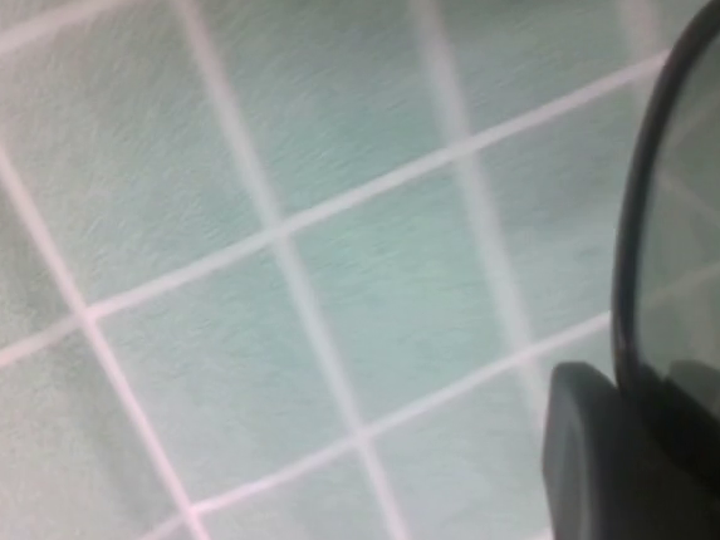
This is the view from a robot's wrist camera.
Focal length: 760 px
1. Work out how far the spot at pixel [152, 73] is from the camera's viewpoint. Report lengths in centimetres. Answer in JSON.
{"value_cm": 13.5}
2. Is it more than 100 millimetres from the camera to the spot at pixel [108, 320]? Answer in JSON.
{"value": true}
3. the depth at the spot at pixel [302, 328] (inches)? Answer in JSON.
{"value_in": 6.1}
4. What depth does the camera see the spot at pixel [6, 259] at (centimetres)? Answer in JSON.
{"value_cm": 13.9}
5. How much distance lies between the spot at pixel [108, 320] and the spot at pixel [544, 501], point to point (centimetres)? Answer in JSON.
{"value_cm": 10.7}
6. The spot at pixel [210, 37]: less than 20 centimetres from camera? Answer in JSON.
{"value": true}
